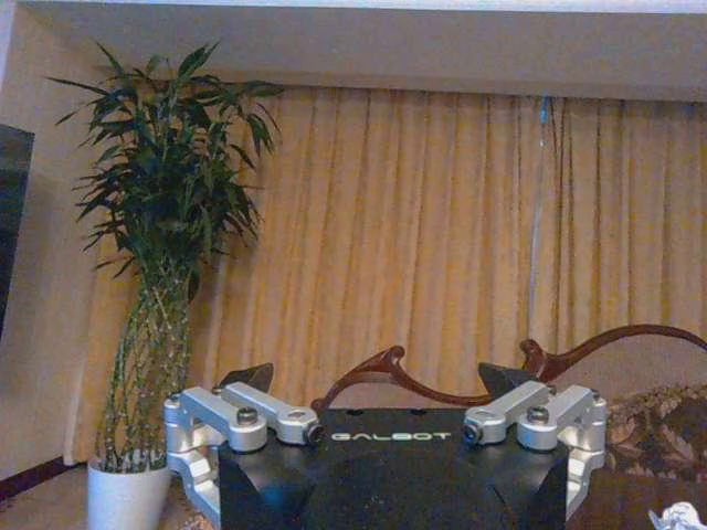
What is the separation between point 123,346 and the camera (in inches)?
67.90

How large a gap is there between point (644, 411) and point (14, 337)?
8.842 ft

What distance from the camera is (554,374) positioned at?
179.1 centimetres

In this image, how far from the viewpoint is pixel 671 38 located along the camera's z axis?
5.893 feet

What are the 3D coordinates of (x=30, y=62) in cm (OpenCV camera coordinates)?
(-150.8, -96.9, 200.4)

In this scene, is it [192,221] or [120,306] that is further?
[120,306]

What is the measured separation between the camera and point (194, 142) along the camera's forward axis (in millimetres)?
2018

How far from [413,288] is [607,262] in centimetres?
105.6

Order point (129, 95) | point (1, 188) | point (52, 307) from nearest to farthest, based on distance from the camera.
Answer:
point (1, 188) < point (129, 95) < point (52, 307)

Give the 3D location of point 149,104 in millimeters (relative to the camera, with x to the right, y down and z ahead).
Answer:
(-940, -763, 1975)

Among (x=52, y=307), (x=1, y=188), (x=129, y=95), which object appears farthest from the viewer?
(x=52, y=307)

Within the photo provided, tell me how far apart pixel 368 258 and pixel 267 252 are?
57.6 cm

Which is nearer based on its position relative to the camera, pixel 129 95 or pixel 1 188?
pixel 1 188

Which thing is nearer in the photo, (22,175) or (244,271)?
(22,175)

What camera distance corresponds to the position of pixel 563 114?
2455 millimetres

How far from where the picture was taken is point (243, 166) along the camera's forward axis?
2534mm

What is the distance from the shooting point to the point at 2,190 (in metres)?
1.68

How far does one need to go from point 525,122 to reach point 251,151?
5.193ft

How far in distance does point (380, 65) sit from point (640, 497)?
2143mm

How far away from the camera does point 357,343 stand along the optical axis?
2.39 metres

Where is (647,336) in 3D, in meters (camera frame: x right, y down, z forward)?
(1.205, 0.270, 1.771)

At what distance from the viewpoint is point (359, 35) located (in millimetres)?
1963

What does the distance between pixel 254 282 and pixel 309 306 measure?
347mm
